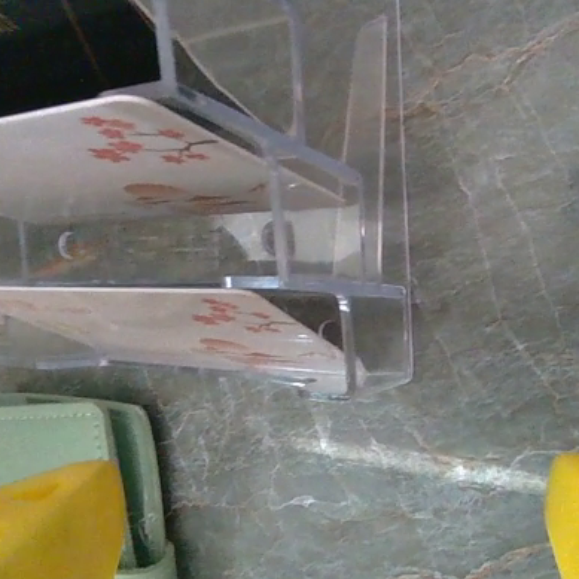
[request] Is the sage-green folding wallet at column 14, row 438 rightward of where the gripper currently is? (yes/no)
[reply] No.
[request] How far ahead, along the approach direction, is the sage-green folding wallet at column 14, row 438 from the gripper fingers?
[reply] Estimated 65 mm.
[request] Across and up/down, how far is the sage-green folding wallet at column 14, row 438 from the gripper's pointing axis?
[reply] It's 95 mm left and 51 mm down in the gripper's frame.
